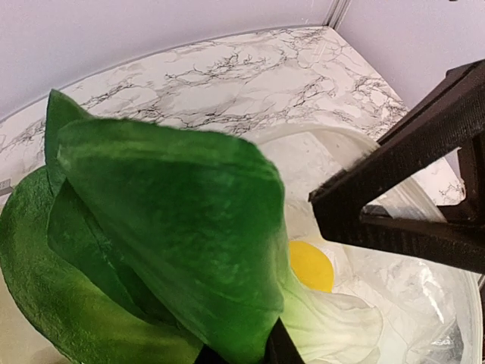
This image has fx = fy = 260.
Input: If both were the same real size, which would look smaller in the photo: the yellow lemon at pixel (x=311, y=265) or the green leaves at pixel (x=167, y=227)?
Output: the yellow lemon
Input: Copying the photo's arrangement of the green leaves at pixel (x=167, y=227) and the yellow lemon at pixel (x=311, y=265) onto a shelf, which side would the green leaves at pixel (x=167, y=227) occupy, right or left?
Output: left
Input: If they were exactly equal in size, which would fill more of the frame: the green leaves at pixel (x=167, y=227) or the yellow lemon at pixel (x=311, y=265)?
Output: the green leaves
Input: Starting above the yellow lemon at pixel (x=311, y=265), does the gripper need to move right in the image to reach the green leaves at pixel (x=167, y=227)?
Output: no
